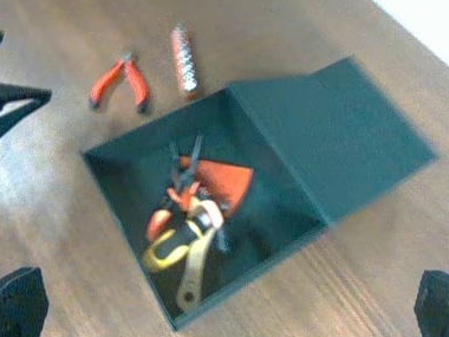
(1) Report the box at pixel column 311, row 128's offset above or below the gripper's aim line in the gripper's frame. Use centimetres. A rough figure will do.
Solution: down: 11
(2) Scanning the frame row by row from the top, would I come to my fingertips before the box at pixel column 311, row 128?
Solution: no
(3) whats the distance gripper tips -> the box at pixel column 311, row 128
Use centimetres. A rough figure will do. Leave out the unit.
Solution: 41
